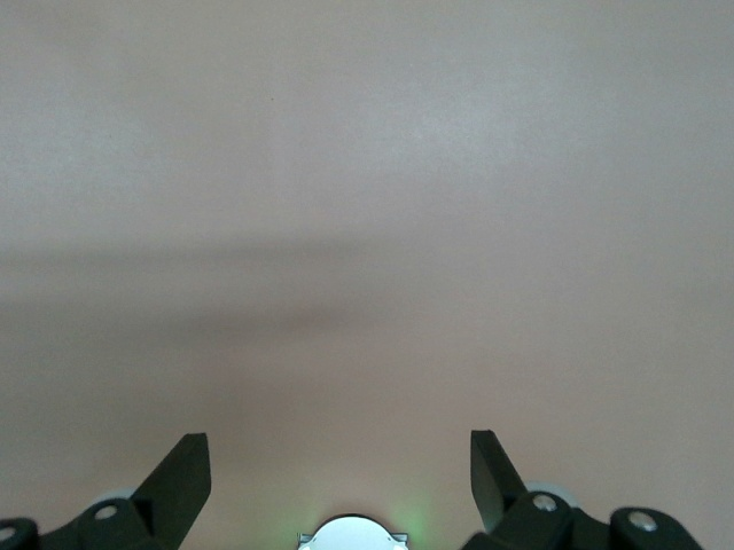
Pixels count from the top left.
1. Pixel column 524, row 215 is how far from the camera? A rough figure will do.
632 mm
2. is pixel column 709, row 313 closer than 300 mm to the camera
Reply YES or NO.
NO
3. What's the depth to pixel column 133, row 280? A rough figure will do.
665 mm
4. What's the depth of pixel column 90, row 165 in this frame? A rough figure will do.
629 mm
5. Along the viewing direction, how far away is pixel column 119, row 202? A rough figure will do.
640 mm
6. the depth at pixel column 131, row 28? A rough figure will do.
588 mm
